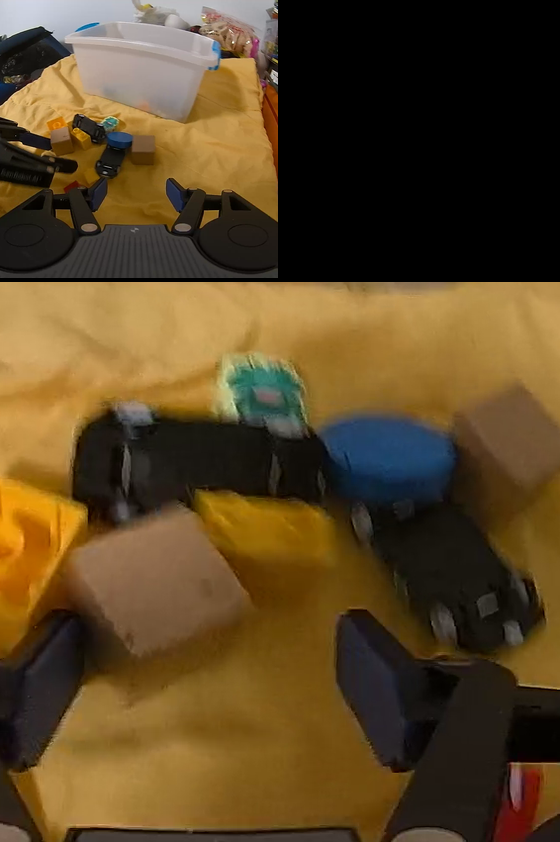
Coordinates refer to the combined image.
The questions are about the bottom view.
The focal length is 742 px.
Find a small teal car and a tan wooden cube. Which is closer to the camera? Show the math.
Small teal car: pixel (264, 389), depth ≈ 20.3 cm
Tan wooden cube: pixel (160, 593), depth ≈ 14.2 cm
Comparison: 14.2 < 20.3
Closer to the camera: tan wooden cube
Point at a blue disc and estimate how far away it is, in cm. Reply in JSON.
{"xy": [388, 458], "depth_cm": 19.1}
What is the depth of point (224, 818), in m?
0.14
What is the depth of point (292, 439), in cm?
18.2
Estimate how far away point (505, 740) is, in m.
0.08
